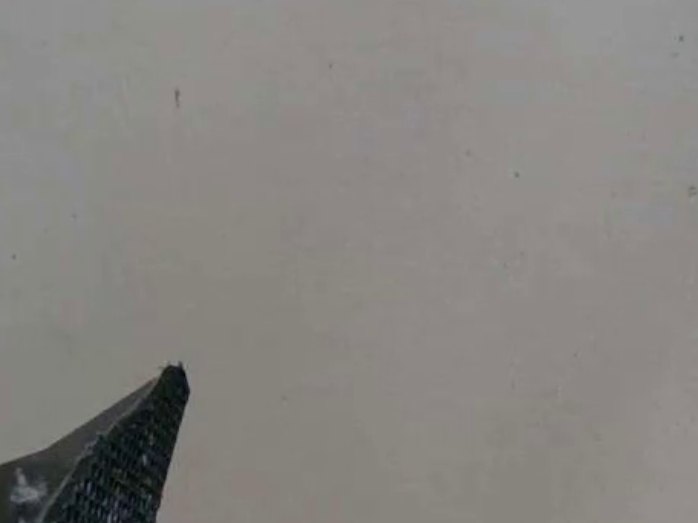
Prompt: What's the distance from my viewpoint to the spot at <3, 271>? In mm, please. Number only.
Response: 562

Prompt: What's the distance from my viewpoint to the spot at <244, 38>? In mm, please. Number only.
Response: 490

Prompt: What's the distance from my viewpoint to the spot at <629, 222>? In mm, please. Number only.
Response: 463

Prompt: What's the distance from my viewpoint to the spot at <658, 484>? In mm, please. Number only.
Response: 496

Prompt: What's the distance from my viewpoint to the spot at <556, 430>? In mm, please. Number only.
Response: 502

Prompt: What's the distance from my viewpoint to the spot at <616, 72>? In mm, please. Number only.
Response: 446

